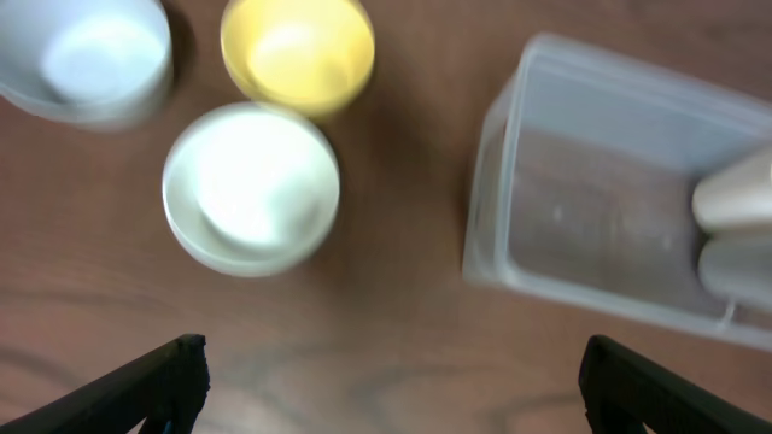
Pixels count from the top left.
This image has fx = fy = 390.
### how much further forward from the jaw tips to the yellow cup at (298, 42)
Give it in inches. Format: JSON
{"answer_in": 12.6}

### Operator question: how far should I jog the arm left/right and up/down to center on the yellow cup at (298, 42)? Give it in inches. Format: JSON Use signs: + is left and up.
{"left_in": 3.2, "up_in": 2.3}

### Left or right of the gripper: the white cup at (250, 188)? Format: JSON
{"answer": "left"}

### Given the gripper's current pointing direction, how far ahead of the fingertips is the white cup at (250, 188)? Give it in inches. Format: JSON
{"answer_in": 8.9}

